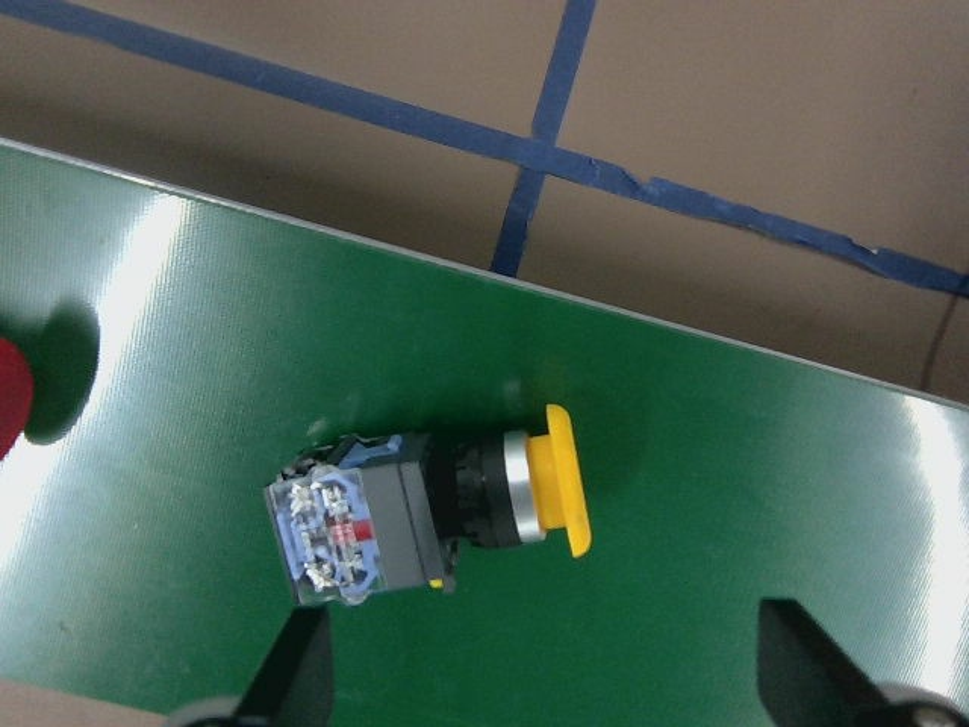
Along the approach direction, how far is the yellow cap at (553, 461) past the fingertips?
The approach depth from the fingertips to the yellow cap at (553, 461) is about 1.4 centimetres.
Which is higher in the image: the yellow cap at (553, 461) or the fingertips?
In the image, the yellow cap at (553, 461) appears higher than the fingertips.
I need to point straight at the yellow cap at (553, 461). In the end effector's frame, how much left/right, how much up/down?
In the tool frame, pointing the fingers straight at the yellow cap at (553, 461) calls for a shift of 0.4 centimetres to the right and 3.3 centimetres up.
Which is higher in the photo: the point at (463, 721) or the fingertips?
The fingertips are higher in the photo.
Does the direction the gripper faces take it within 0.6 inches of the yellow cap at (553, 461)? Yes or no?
no
